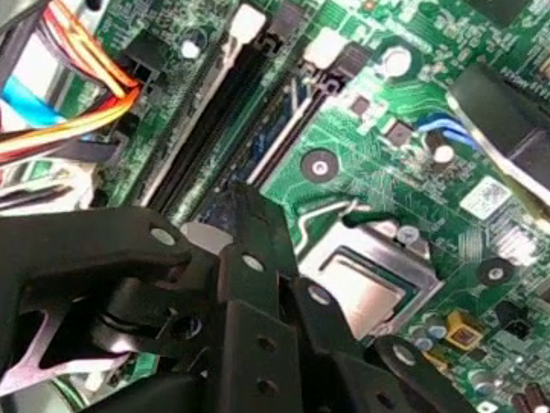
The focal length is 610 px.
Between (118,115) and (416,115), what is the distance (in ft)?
0.295

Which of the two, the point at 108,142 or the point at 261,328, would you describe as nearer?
the point at 261,328

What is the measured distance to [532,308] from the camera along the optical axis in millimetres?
228

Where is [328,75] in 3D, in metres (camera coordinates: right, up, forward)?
(0.014, 0.035, 0.168)

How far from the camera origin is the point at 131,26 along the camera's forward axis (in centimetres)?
17.5

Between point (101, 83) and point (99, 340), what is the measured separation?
6.9 centimetres

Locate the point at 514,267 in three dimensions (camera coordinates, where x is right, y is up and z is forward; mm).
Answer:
(82, -22, 219)

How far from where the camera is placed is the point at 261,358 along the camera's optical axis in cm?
9.0

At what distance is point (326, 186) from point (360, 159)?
14 mm

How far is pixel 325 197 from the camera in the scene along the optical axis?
20.4 centimetres

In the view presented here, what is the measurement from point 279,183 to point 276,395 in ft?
0.402

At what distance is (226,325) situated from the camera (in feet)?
0.311

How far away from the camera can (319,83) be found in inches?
6.70

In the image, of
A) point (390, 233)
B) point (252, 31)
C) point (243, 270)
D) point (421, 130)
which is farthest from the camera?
point (390, 233)

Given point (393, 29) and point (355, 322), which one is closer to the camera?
point (393, 29)

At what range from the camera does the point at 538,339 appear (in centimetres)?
23.5

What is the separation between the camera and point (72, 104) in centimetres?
18.5

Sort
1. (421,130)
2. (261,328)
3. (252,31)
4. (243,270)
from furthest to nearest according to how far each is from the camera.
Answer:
(421,130), (252,31), (243,270), (261,328)

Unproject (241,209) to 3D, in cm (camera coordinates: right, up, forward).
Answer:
(-0.9, -0.1, 15.6)

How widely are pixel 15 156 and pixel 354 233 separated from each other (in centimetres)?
11.1

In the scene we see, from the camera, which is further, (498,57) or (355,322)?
(355,322)

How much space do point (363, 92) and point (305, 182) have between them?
1.32 inches

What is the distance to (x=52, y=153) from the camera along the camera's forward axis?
15.0 cm
